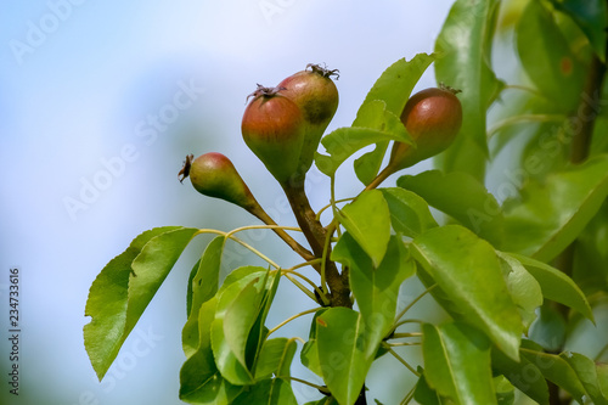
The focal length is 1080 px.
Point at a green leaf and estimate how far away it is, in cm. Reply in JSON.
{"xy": [120, 299], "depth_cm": 32.9}
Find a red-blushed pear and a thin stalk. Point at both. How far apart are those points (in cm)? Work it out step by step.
Red-blushed pear: pixel (313, 106), depth ≈ 31.4 cm
Thin stalk: pixel (240, 242), depth ≈ 33.2 cm
Gap across the image ≈ 4.6 cm
Depth gap = 33.2 − 31.4 = 1.8 cm
Straight-line distance = √(gap across the image² + depth gap²) = √(4.6² + 1.8²) = 4.9 cm
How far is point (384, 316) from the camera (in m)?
0.283
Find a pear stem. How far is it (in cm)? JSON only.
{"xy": [317, 242], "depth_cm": 31.8}
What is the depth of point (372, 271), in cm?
29.0
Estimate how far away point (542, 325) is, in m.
0.412
